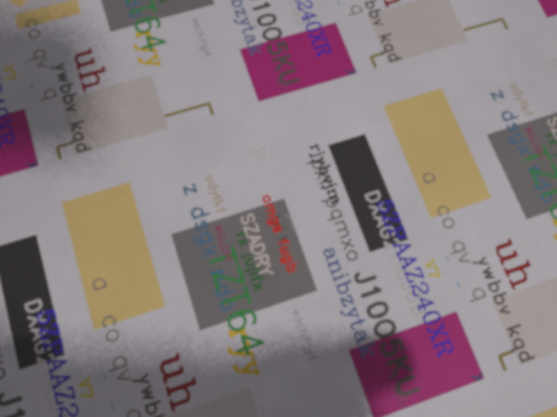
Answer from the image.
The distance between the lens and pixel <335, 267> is 0.16 meters.
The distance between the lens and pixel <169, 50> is 0.19 meters.
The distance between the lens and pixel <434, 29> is 0.19 meters.
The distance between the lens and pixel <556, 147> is 0.17 meters.
